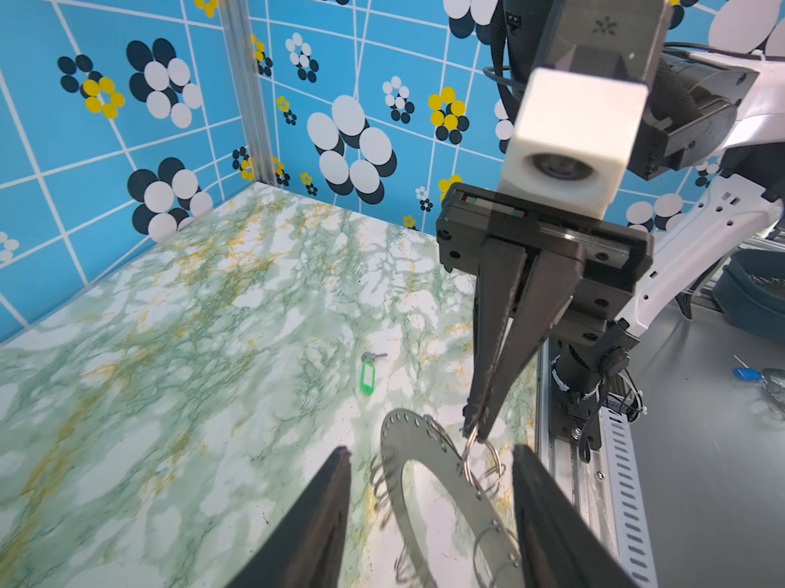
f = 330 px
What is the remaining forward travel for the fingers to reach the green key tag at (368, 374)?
30.8 cm
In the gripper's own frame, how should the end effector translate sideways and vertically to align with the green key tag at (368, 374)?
left 8.3 cm, down 25.0 cm
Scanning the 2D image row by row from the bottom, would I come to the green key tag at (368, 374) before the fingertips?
no
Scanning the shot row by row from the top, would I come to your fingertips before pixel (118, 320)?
no
